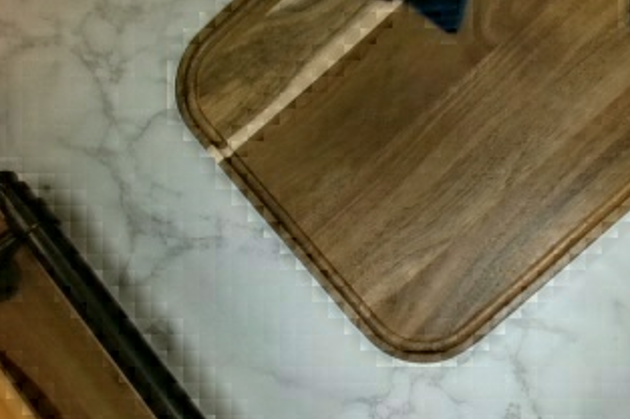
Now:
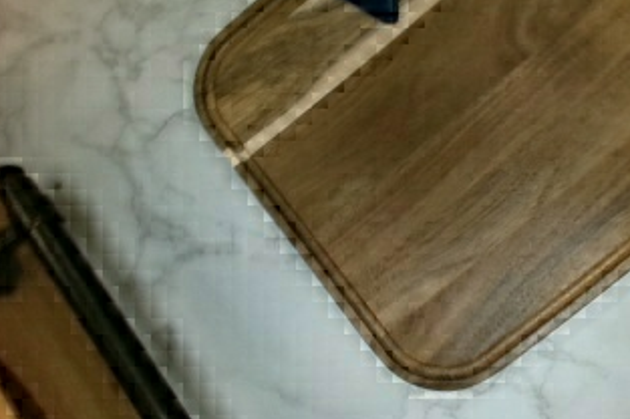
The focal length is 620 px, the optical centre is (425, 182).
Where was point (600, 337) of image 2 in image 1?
[569, 305]
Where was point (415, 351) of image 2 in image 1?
[399, 328]
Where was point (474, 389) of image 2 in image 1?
[455, 360]
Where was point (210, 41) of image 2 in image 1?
[190, 40]
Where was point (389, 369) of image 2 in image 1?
[376, 346]
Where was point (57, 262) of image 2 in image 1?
[56, 262]
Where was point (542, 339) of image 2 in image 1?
[516, 309]
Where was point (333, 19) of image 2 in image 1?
[306, 17]
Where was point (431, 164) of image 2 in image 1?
[407, 152]
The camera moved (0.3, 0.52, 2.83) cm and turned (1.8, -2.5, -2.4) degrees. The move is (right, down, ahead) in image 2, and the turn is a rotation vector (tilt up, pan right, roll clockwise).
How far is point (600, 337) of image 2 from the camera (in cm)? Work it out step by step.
In image 1: (569, 305)
Lens distortion: small
Without the rotation = (569, 305) rotated by (-1.8, 2.5, 2.4) degrees = (593, 333)
Disparity in x = 593 − 600 = -7 px, too small to triangulate
Estimated depth ≈ 41.6 cm
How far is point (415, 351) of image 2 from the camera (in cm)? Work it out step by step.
In image 1: (399, 328)
Lens distortion: small
Without the rotation = (399, 328) rotated by (-1.8, 2.5, 2.4) degrees = (419, 348)
Disparity in x = 419 − 415 = 4 px, too small to triangulate
Estimated depth ≈ 41.6 cm
